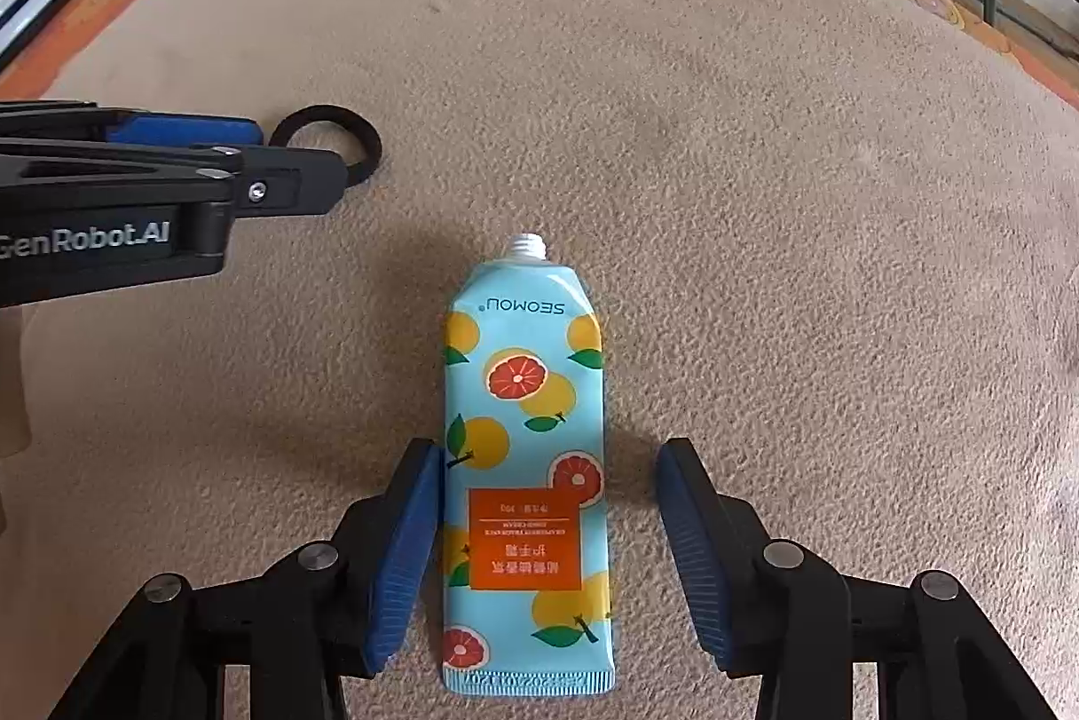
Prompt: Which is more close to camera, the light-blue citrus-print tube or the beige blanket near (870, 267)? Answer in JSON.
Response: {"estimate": "light-blue citrus-print tube"}

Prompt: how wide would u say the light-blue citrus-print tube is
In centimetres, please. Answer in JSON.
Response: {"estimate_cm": 3.2}

